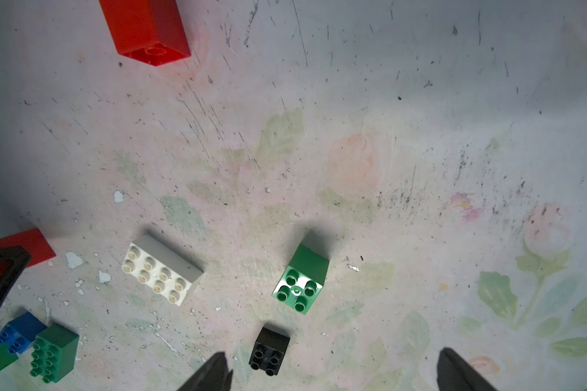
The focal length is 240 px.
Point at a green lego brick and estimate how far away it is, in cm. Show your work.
Position in the image: (55, 345)
Edge pixels: (48, 382), (59, 325)
Apparent size = √((59 - 48)² + (382 - 325)²) = 58 px
True size ≈ 6.7 cm
Depth = focal length · true size / apparent size = 240 · 6.7 / 58 = 27.7 cm
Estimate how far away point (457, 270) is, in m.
0.21
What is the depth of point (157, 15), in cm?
15.6
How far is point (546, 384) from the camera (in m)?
0.23
